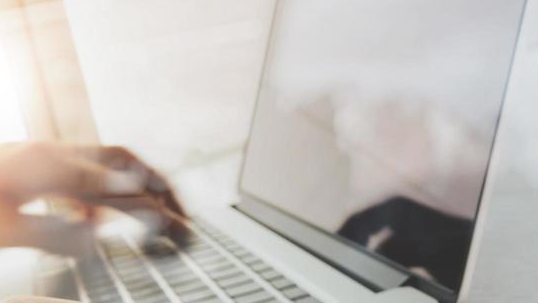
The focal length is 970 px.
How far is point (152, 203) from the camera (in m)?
0.635
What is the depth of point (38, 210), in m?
0.650
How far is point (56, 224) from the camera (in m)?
0.658
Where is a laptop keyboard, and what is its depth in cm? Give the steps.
Position in the image: (191, 285)
Opposite edges: (76, 270), (322, 302)
Apparent size = √((322 - 76)² + (302 - 270)²) = 248 px
Actual size ≈ 12.8 cm
Depth = focal length × actual size / apparent size = 970 × 12.8 / 248 = 50.1 cm
